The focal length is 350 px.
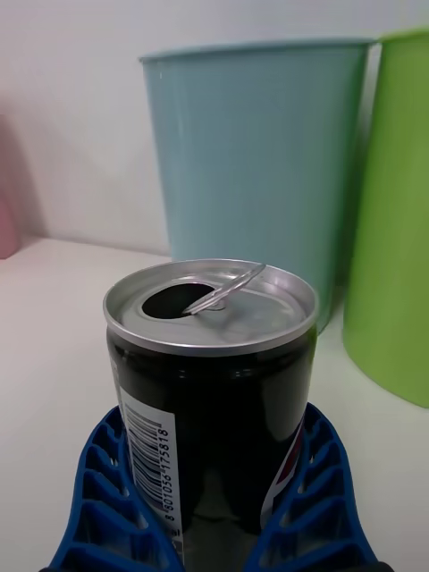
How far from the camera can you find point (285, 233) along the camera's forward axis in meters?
0.241

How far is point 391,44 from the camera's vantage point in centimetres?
18.5

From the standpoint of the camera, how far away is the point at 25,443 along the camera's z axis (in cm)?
23.6

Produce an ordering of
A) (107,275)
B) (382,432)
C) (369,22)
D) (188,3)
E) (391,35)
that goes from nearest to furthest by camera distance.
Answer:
1. (391,35)
2. (382,432)
3. (369,22)
4. (188,3)
5. (107,275)

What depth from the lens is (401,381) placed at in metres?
0.243

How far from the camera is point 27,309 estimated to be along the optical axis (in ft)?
1.251

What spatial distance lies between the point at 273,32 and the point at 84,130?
24.7cm

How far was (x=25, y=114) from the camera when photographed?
0.454 meters

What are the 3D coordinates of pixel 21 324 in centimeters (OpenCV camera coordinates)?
(-19.5, 3.7, 35.8)

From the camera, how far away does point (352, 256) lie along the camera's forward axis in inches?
10.61

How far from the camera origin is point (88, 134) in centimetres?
43.3

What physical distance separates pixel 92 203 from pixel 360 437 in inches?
16.80

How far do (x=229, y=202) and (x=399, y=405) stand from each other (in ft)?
0.605

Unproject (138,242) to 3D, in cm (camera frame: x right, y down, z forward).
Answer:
(-9.9, -6.4, 48.7)

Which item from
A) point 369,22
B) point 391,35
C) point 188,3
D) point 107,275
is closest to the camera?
point 391,35

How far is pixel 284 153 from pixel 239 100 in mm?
40

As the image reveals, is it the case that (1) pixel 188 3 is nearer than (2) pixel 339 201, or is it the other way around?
(2) pixel 339 201

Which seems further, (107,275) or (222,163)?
(107,275)

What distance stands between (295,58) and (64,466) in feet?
0.903

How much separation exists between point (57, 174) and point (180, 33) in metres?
0.252

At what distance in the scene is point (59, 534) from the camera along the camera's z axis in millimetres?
186

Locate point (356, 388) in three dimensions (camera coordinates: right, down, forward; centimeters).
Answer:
(10.8, 7.4, 26.0)

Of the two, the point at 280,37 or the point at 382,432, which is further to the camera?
the point at 280,37
